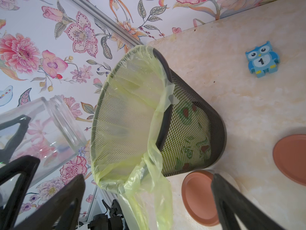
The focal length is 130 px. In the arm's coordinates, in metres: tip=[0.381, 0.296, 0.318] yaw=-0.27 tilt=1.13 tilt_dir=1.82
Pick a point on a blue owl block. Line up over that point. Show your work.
Blue owl block: at (262, 60)
Where the gripper would land: (247, 178)
Offset right in the picture ~ 0.098 m
Offset up in the picture ~ 0.232 m
Picture right, in the arm's axes = (cos(yaw), sin(yaw)) = (cos(-0.27), sin(-0.27)) = (0.964, -0.267)
Picture up, in the arm's axes = (-sin(yaw), cos(yaw)) = (0.267, 0.964)
Move = offset right * picture right + offset up * picture up = 0.098 * (0.964, -0.267) + 0.232 * (0.267, 0.964) = (0.156, 0.197) m
New position = tip + move = (0.381, 0.296) + (0.156, 0.197) = (0.537, 0.493) m
Length of the move = sqrt(0.156**2 + 0.197**2) = 0.251 m
Lined up already (within 0.02 m)? 0.251 >= 0.02, so no
